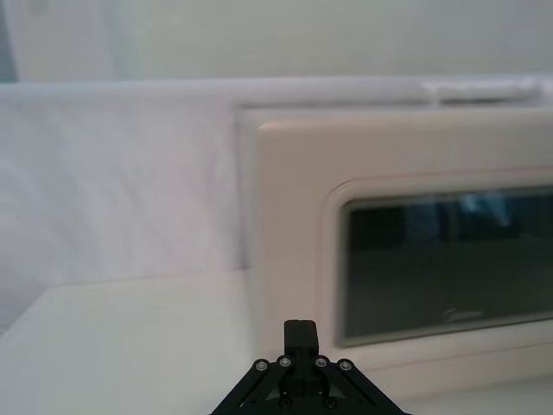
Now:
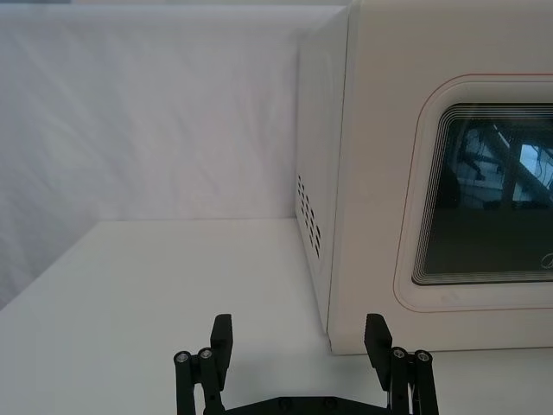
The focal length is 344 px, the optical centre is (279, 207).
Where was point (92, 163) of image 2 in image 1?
[43, 231]
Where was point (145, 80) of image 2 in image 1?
[94, 151]
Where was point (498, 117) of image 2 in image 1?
[391, 207]
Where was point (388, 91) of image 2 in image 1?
[293, 193]
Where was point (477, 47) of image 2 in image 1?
[360, 156]
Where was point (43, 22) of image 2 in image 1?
out of view
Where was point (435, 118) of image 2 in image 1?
[335, 211]
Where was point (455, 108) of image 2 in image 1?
[352, 202]
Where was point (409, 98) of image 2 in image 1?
[312, 198]
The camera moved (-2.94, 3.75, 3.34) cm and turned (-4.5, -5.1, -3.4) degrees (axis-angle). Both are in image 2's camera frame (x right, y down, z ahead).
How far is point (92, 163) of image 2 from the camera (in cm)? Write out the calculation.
In image 1: (43, 231)
Lens distortion: small
With the camera's turn undone = (43, 231) rotated by (4.5, 5.1, 3.4) degrees = (86, 191)
Parallax in y = 191 - 163 = 28 px
Pixels from centre = 191 - 207 = -16 px
Depth = (focal length · move down - pixels from centre · move ahead) / parallax = (344 · 3.75 - (-16) · 3.34) / 28 = (1290 - (-53.44)) / 28 = 1343.44 / 28 = 48.0 cm
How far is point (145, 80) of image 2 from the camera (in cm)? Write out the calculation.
In image 1: (94, 151)
Lens distortion: small
With the camera's turn undone = (94, 151) rotated by (4.5, 5.1, 3.4) degrees = (133, 116)
Parallax in y = 116 - 80 = 36 px
Pixels from centre = 116 - 207 = -91 px
Depth = (focal length · move down - pixels from centre · move ahead) / parallax = (344 · 3.75 - (-91) · 3.34) / 36 = (1290 - (-303.94)) / 36 = 1593.94 / 36 = 44.3 cm
